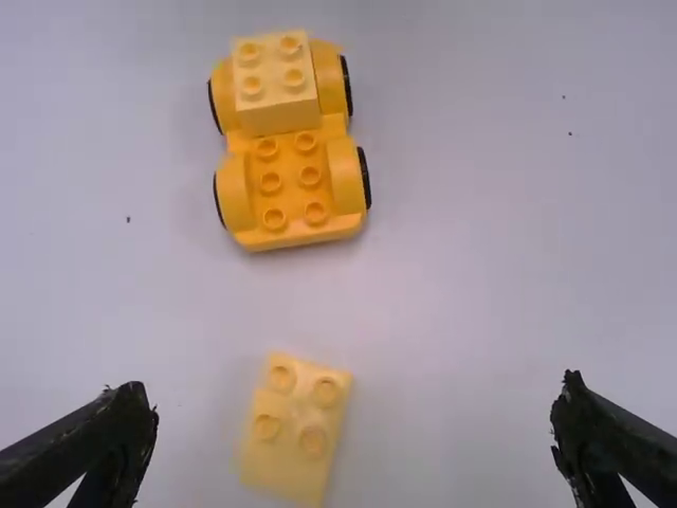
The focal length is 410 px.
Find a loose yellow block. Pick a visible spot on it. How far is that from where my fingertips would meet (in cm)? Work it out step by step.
Where the fingertips would meet: at (349, 407), depth ≈ 9.5 cm
Loose yellow block: at (291, 433), depth ≈ 13.9 cm
Ahead = object depth - fingertip depth = 13.9 - 9.5 = 4.4 cm
Right of the fingertips ≈ -1.9 cm
Down from the fingertips ≈ 2.5 cm
Straight-line distance = √(ahead² + right² + down²) = √(4.4² + (-1.9)² + 2.5²) = 5.4 cm
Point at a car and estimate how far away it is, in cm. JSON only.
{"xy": [345, 173], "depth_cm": 15.5}
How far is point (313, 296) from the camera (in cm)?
17.2
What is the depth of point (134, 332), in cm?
17.1
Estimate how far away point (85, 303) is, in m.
0.176
